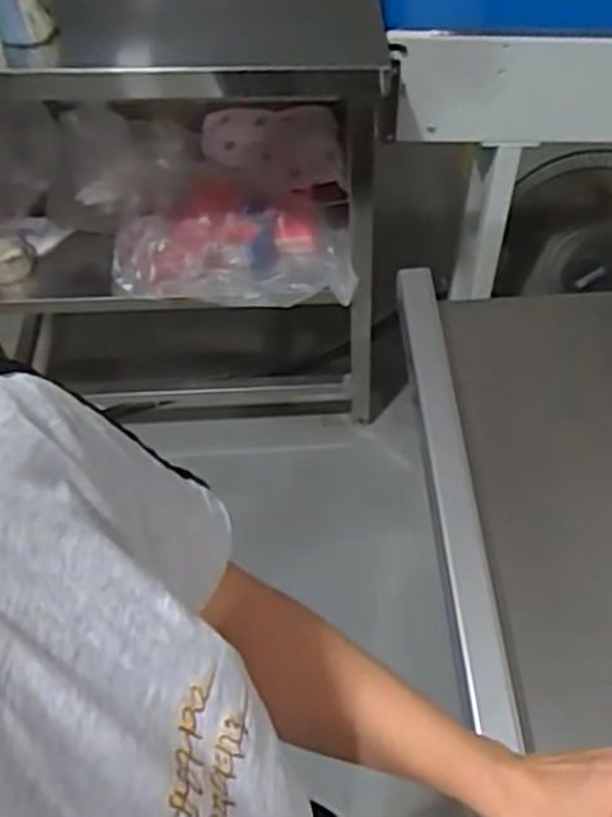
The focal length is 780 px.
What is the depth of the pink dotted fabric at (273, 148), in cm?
149.8
